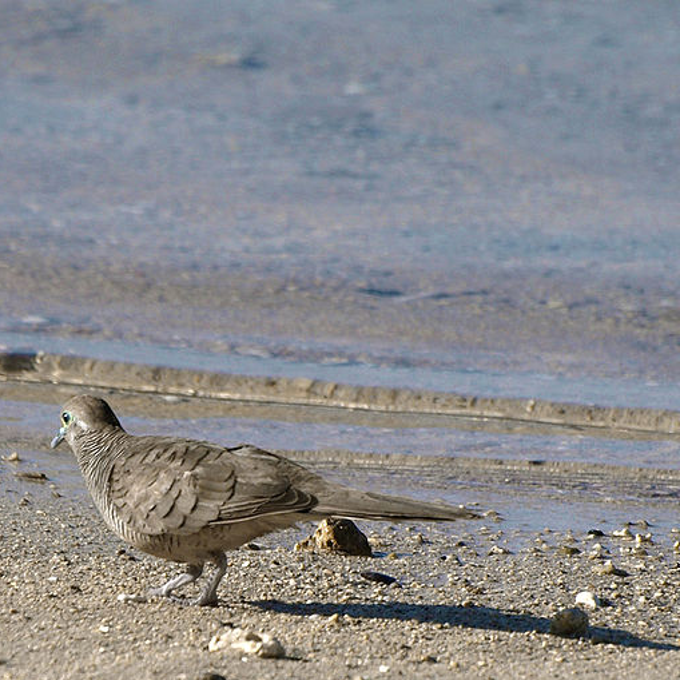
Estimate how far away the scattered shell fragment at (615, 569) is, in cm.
1160.2
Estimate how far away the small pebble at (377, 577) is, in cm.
1139.1
